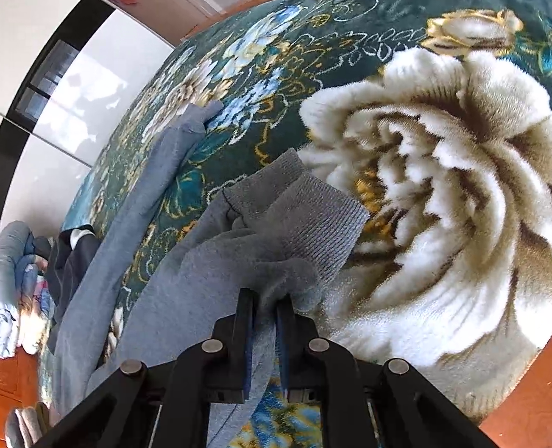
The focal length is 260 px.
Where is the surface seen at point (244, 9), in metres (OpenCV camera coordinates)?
(-0.085, -0.660, 0.598)

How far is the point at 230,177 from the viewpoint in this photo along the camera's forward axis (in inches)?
9.39

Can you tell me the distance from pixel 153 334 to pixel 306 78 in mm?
278

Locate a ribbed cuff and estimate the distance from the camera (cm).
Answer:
(316,226), 13.1 cm

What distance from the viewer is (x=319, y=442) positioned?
10.4 centimetres

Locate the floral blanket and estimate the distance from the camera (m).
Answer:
[452, 149], 0.119 m

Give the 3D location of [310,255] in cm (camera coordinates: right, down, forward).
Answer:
(1.7, 1.5, 12.9)

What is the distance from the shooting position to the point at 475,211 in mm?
102

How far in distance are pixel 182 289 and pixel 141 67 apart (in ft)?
6.002

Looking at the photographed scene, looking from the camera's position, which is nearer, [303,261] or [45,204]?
[303,261]

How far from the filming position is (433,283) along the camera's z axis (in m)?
0.107

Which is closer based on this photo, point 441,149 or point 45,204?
point 441,149

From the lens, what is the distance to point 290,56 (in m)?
0.263

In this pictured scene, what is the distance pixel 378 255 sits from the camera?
130mm

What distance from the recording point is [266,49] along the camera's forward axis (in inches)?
12.53

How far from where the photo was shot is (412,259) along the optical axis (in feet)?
0.385

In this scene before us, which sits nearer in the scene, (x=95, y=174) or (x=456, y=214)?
(x=456, y=214)

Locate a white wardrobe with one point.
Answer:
(8, 64)

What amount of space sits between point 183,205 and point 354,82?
21.1 cm

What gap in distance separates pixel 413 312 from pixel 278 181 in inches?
4.41
